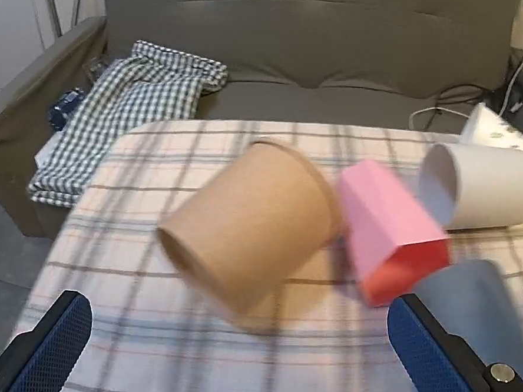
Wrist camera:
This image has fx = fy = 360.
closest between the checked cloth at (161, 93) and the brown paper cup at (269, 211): the brown paper cup
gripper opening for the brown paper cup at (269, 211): 7.3 centimetres
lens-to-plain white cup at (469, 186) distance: 22.7 centimetres
